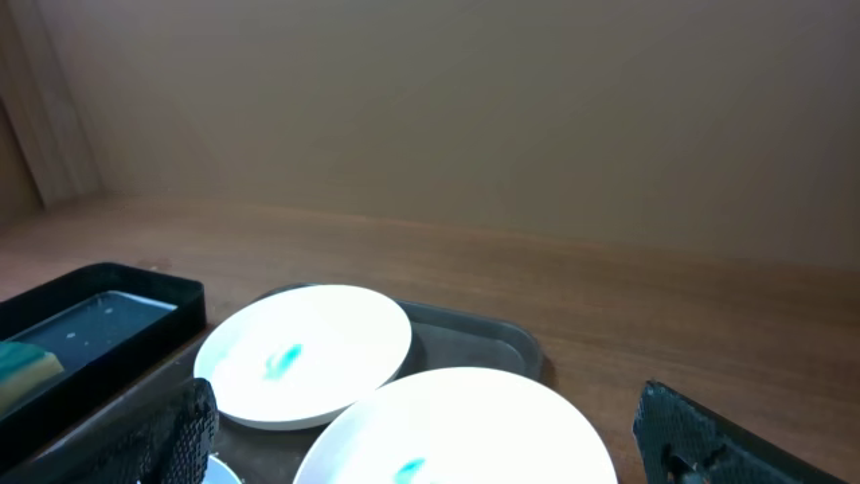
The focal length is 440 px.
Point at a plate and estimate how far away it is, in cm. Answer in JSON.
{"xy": [461, 424], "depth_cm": 30.4}
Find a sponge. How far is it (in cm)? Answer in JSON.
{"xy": [31, 365], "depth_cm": 36.2}
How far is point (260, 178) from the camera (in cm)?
76.0
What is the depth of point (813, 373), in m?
0.353
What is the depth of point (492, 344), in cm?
40.1
